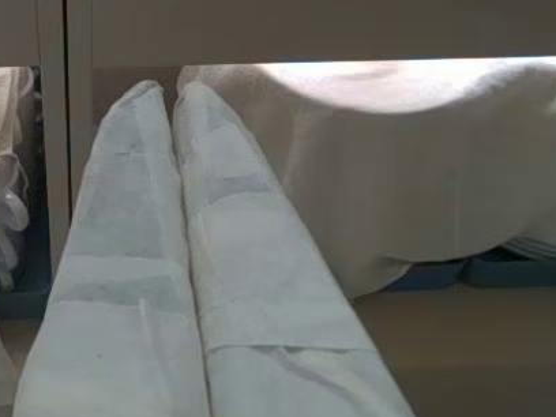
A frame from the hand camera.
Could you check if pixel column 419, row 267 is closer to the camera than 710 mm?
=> No
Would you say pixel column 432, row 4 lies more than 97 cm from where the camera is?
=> No
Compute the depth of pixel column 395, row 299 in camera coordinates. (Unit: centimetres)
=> Approximately 93.4 cm
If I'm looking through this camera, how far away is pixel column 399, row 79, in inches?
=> Approximately 31.2 in
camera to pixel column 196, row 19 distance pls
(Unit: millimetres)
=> Approximately 514 mm
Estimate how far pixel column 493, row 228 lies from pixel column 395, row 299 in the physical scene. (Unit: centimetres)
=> Approximately 12.2 cm
